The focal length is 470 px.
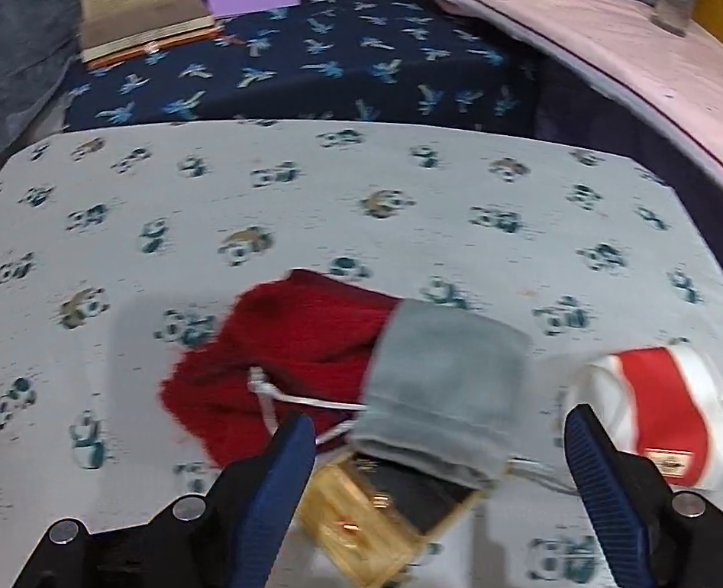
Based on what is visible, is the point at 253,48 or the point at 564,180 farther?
the point at 253,48

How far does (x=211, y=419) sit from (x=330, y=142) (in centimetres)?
25.6

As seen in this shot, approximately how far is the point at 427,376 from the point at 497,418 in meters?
0.037

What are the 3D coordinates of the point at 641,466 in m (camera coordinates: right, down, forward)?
(0.057, 0.036, 0.080)

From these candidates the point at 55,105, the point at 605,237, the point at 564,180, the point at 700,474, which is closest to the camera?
the point at 700,474

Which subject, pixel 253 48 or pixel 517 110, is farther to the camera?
pixel 517 110

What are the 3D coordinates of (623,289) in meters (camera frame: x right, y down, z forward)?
(0.179, -0.003, 0.288)

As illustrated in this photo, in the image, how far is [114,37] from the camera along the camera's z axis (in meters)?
0.540

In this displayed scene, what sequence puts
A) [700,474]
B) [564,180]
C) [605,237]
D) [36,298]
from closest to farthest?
[700,474]
[36,298]
[605,237]
[564,180]

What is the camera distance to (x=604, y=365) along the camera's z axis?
20.2 centimetres

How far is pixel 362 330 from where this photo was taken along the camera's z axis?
0.774 feet

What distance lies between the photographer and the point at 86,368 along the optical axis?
0.236 m

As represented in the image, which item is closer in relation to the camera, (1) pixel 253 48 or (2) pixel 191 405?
(2) pixel 191 405

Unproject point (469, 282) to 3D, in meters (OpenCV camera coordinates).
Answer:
(0.067, -0.007, 0.287)

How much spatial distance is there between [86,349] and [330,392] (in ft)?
0.508

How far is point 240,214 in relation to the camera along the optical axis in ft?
1.051

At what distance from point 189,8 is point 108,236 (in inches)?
20.15

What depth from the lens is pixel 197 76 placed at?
0.525 meters

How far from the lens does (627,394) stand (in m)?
0.185

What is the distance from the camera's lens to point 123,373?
235 millimetres

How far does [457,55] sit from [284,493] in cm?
67.7

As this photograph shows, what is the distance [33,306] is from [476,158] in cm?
36.1

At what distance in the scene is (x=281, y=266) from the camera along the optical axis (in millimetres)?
290
